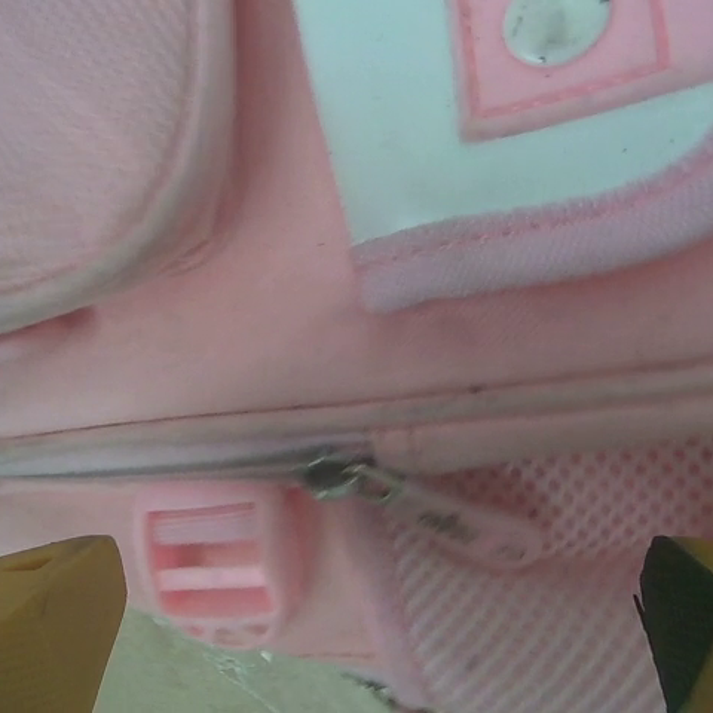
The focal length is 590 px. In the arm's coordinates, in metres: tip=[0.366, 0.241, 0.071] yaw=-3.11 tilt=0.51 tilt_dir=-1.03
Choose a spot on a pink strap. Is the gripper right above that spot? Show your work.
Pink strap: at (658, 45)
Spot straight below the gripper: (403, 538)
Error right in the picture ≈ 0.037 m
Error up in the picture ≈ 0.071 m
Picture right, in the arm's axes = (cos(yaw), sin(yaw)) = (cos(-3.11), sin(-3.11)) = (-1.000, -0.032)
Picture up, in the arm's axes = (-sin(yaw), cos(yaw)) = (0.032, -1.000)
Move = error right × picture right + error up × picture up = 0.037 × (-1.000, -0.032) + 0.071 × (0.032, -1.000) = (-0.035, -0.072) m
Goal = tip + move = (0.366, 0.241) + (-0.035, -0.072) = (0.331, 0.169) m
Length of the move = √((-0.035)² + (-0.072)²) = 0.080 m
Lined up (within 0.02 m)? 0.080 ≥ 0.02, so no
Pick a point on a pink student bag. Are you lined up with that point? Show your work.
Pink student bag: at (444, 452)
Spot straight below the gripper: (403, 538)
Error right in the picture ≈ 0.009 m
Error up in the picture ≈ 0.018 m
Picture right, in the arm's axes = (cos(yaw), sin(yaw)) = (cos(-3.11), sin(-3.11)) = (-1.000, -0.032)
Picture up, in the arm's axes = (-sin(yaw), cos(yaw)) = (0.032, -1.000)
Move = error right × picture right + error up × picture up = 0.009 × (-1.000, -0.032) + 0.018 × (0.032, -1.000) = (-0.008, -0.018) m
Goal = tip + move = (0.366, 0.241) + (-0.008, -0.018) = (0.358, 0.223) m
Length of the move = √((-0.008)² + (-0.018)²) = 0.01970 m
Lined up (within 0.02 m)? 0.01970 < 0.02, so yes
